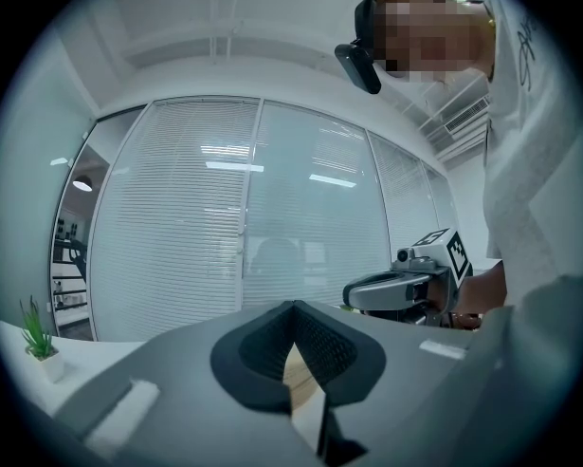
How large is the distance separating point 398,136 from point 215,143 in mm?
2222

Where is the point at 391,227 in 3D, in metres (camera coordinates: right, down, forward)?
(0.834, -0.050, 1.049)

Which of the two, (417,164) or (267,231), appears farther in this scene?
(417,164)

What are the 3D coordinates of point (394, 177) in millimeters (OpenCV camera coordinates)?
(1061, -582, 1213)

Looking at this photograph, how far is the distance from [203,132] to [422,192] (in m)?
2.33

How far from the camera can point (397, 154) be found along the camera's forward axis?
52.88 inches

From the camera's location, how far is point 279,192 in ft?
2.81

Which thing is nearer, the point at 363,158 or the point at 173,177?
the point at 173,177

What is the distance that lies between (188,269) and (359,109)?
2312mm

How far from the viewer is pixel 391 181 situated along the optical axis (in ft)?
3.87

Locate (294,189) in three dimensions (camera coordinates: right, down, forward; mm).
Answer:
(17, -282, 886)

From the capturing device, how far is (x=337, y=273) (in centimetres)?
85.8

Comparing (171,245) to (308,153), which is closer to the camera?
(171,245)

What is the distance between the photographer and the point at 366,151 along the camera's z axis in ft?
3.80

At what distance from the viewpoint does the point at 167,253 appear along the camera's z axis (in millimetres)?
639

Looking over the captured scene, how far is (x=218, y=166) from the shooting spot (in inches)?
31.22

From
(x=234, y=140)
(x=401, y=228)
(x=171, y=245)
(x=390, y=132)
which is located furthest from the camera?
(x=390, y=132)

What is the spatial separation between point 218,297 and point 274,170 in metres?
0.82

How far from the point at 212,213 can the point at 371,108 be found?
91.11 inches

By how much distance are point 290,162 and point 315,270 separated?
0.73 meters

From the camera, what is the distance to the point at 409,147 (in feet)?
4.82

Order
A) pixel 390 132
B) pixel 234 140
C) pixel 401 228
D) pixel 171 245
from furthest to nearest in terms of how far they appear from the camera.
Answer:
pixel 390 132 > pixel 401 228 > pixel 234 140 > pixel 171 245

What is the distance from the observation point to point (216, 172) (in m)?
0.78
